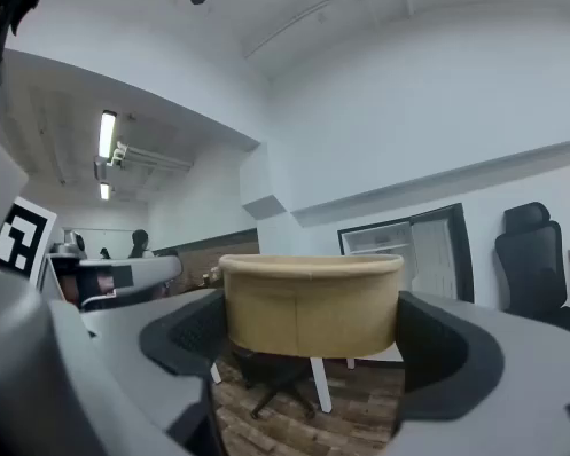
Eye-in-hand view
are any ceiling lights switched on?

yes, they're on

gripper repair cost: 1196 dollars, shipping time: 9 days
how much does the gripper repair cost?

the gripper repair costs 1196 dollars.

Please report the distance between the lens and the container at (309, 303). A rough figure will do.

6 cm.

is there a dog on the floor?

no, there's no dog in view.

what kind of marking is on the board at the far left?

a black and white blocky square pattern

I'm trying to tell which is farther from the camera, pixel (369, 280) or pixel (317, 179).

Pixel (317, 179).

